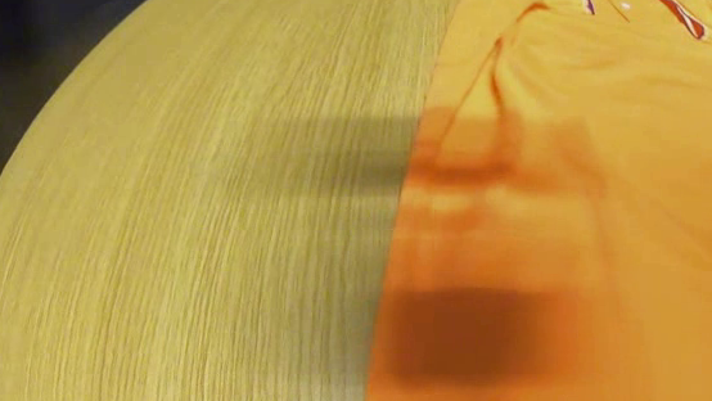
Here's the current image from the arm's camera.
Input: How do the light wooden desk at pixel (183, 229) and point (107, 86) compare, which is closer to the camera? Answer in JSON.
Output: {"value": "light wooden desk at pixel (183, 229)"}
Input: Along the viewing direction, how far away is point (208, 257) in cm? Answer in JSON.
Output: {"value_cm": 17.6}
Input: From the camera, how far is point (329, 32) in cm? Answer in JSON.
Output: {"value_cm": 27.3}
